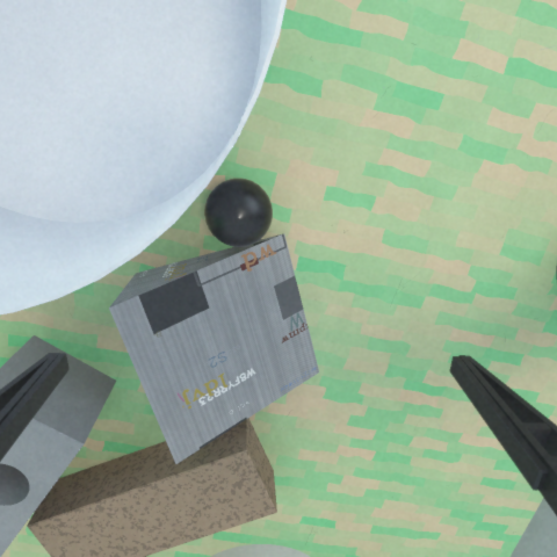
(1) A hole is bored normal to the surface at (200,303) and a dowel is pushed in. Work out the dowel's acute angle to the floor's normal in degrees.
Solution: 30
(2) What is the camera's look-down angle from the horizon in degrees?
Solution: 70
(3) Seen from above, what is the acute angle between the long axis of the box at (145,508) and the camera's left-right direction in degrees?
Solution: 20
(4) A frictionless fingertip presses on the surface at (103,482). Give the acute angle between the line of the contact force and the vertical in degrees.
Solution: 90
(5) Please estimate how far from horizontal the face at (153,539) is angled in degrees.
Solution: 0
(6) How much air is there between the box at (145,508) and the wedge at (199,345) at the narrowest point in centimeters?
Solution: 2
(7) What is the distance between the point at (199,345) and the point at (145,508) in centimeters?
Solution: 14
